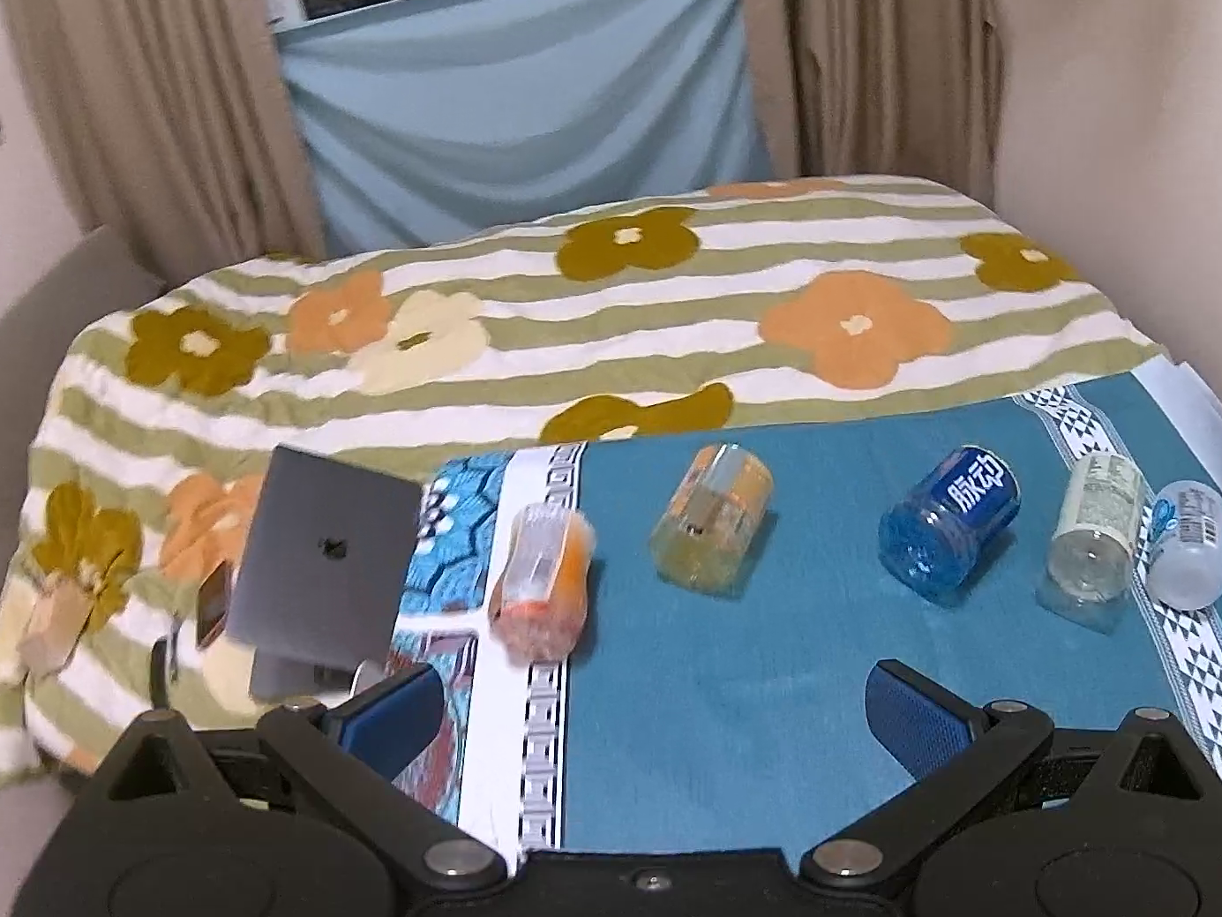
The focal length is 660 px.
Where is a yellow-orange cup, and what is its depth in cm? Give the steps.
Pixel: (709, 517)
Edges: (680, 587), (743, 449)
Span in pixels = √((743 - 680)² + (587 - 449)²) = 152 px
True span ≈ 9.7 cm
Depth = focal length · true span / span in pixels = 660 · 9.7 / 152 = 42.1 cm
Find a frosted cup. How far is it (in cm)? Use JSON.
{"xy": [1188, 546], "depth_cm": 32.0}
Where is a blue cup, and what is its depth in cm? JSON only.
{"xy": [948, 525], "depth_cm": 35.6}
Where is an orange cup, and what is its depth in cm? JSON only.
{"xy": [538, 582], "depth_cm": 37.8}
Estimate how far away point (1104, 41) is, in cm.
70.8
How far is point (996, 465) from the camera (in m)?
0.380
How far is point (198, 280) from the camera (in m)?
1.144
